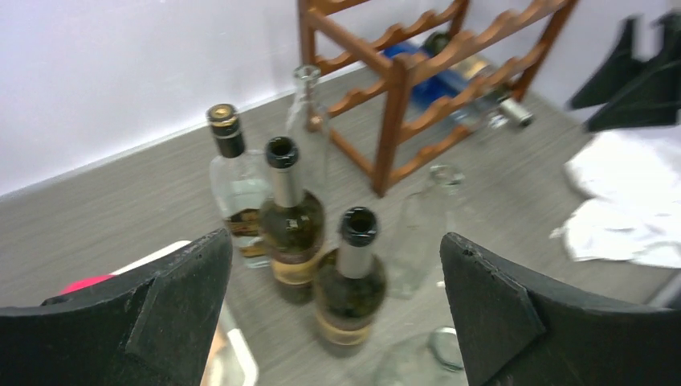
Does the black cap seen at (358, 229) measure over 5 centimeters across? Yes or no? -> no
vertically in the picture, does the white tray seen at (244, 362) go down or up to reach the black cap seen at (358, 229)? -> up
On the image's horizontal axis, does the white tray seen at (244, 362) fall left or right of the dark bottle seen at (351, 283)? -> left
